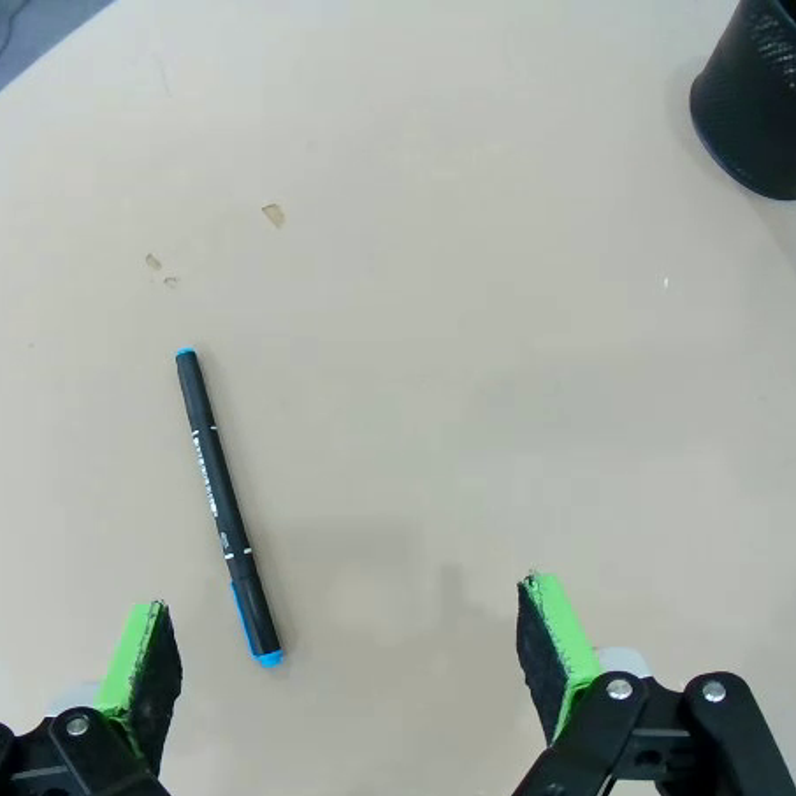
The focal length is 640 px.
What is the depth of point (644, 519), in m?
0.23
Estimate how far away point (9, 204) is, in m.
0.29
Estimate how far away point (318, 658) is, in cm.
24.0
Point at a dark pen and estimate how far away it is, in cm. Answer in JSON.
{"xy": [227, 506], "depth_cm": 24.4}
